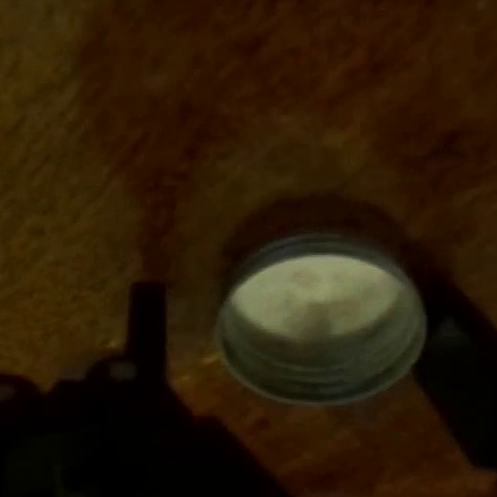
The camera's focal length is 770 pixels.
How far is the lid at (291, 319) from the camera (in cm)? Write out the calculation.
True size ≈ 4.4 cm
Edge pixels: (216, 319), (426, 319)
Size in the image = 426 − 216 = 210 px
Depth = focal length × true size ÷ size in the image = 770 × 4.4 ÷ 210 = 16.1 cm
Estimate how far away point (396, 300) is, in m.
0.163
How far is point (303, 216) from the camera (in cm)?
15.7
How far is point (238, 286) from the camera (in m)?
0.158
